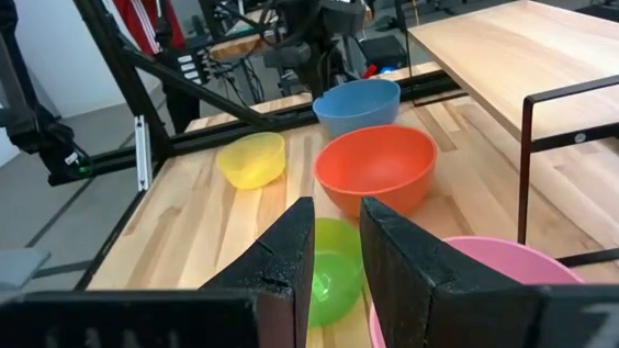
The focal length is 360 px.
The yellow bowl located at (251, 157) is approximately 107mm in width.
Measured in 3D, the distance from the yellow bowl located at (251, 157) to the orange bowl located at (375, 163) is 233mm.
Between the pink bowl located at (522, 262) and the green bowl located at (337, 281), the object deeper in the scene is the green bowl.
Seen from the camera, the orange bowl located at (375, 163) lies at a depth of 503mm.
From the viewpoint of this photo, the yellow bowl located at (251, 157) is 632mm away.
